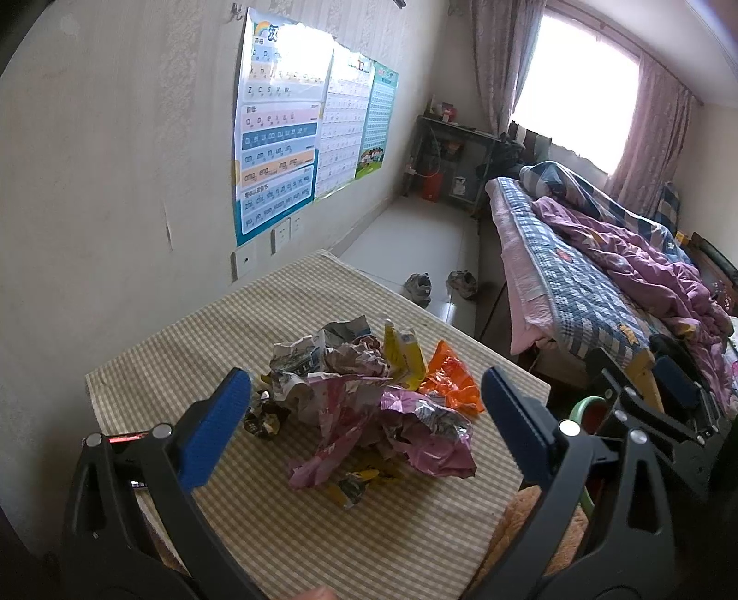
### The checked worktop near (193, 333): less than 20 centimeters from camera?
Nope

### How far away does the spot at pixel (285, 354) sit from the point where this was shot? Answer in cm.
Around 30.3 centimeters

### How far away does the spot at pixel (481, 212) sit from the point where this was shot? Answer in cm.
Around 223.2 centimeters

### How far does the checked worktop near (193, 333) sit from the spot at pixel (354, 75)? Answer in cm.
Around 100.2 centimeters

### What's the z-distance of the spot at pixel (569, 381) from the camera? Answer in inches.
Around 22.0 inches

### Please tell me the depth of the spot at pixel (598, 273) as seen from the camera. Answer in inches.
Around 31.2 inches

